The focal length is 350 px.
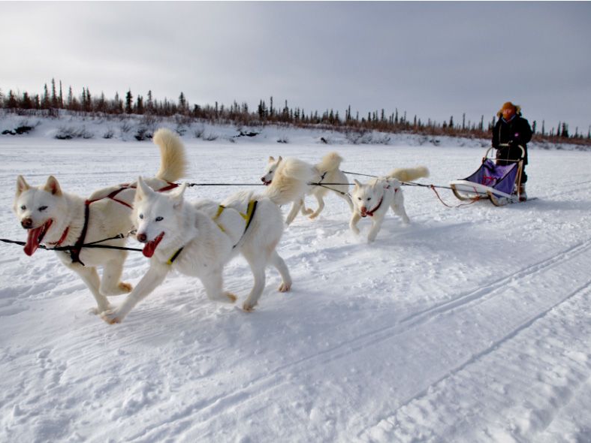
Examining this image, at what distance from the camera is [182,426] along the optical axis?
1.62m

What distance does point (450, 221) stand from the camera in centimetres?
541

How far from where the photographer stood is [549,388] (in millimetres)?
1894

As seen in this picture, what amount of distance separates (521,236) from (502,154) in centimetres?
366

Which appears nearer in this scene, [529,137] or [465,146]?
[529,137]

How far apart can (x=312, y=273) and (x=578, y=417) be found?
2116 millimetres

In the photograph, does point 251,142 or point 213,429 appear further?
point 251,142

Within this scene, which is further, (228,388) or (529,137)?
(529,137)

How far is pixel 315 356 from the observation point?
85.1 inches

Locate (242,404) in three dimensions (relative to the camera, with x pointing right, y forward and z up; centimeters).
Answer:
(-27, 177, -92)

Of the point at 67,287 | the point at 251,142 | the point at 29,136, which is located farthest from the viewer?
the point at 251,142

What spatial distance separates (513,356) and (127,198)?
9.92 feet

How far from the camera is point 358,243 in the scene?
4.35 m

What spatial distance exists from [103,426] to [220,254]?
1.16 metres

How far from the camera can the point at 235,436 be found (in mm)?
1583

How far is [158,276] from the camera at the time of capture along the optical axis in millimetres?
2406

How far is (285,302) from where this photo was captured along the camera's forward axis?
113 inches

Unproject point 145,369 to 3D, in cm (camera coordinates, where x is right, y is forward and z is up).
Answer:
(-87, 203, -86)

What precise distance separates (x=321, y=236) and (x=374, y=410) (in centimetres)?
296

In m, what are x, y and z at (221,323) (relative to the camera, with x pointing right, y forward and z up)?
(-0.53, 2.52, -0.73)

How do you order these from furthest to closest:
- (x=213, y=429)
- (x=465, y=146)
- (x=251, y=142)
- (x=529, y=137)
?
(x=465, y=146) → (x=251, y=142) → (x=529, y=137) → (x=213, y=429)

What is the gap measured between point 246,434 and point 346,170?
10.1m

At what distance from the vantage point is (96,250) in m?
2.55
